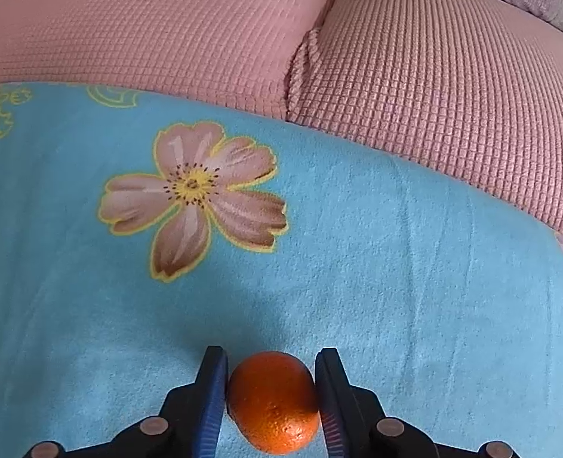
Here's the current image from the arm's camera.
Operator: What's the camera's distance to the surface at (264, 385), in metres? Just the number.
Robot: 0.105
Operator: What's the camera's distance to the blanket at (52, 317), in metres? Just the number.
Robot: 0.130
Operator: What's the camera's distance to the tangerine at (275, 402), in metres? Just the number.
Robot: 0.103
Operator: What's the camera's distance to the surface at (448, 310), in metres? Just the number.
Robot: 0.152
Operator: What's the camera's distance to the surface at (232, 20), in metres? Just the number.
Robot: 0.273
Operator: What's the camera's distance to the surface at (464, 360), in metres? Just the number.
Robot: 0.142
